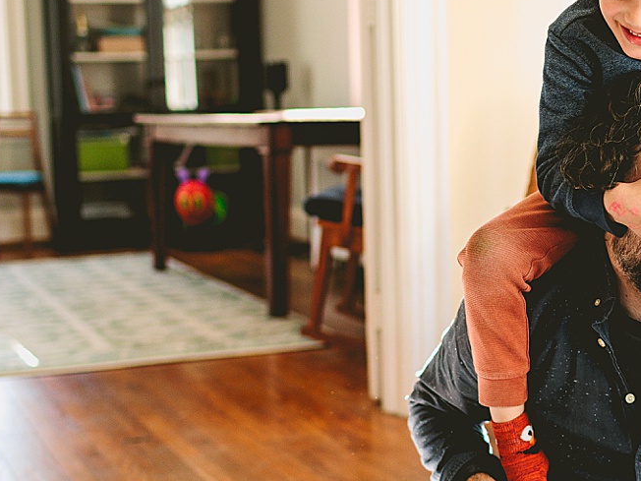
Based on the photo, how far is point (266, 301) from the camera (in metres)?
5.48

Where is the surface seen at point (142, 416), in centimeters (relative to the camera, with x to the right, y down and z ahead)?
(-54, 54, 372)

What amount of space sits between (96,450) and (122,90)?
194 inches

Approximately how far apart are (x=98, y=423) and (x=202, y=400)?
366 mm

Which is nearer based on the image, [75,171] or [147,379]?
[147,379]

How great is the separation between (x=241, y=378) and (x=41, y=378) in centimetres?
71

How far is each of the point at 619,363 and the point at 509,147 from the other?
227 cm

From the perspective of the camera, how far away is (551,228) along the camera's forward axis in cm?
163

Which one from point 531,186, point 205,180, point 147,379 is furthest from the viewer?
point 205,180

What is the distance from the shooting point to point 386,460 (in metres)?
3.16

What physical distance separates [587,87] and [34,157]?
679 centimetres

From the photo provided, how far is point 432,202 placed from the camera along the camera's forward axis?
358cm

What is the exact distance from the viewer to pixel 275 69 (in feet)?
24.0

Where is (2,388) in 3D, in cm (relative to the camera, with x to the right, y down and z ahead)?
(-107, 50, 414)

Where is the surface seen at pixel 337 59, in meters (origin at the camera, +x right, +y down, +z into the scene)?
(0.10, -1.05, 7.12)

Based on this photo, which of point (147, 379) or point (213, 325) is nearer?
point (147, 379)

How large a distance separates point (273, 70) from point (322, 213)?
277 centimetres

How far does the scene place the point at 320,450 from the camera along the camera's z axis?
328cm

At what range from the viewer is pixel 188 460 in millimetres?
3240

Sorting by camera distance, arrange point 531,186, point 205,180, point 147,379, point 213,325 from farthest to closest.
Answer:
point 205,180 > point 213,325 > point 147,379 > point 531,186

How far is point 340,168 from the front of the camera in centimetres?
456

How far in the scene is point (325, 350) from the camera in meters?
4.53

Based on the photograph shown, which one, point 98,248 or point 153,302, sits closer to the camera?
point 153,302
